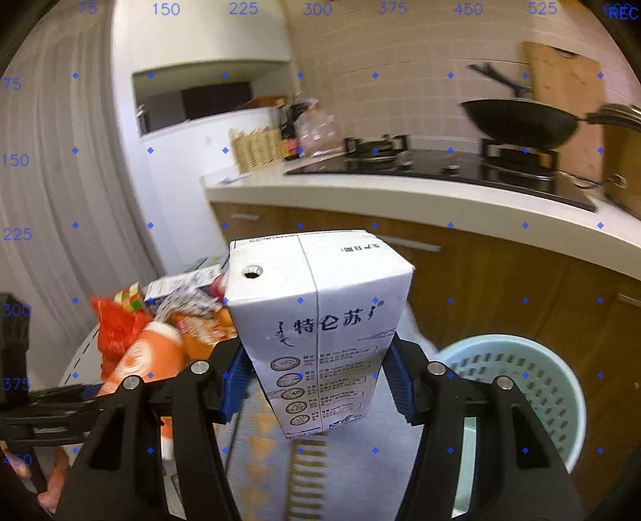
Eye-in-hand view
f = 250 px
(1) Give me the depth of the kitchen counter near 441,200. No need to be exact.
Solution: Around 325 mm
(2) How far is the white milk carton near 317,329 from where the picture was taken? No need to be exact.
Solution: Around 76 mm
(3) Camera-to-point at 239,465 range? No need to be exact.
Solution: Around 155 mm
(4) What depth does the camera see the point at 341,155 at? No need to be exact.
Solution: Around 756 mm
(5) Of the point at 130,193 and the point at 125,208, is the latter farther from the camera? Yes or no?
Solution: Yes
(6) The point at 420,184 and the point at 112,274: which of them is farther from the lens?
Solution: The point at 112,274
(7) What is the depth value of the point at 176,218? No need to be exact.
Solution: Around 722 mm
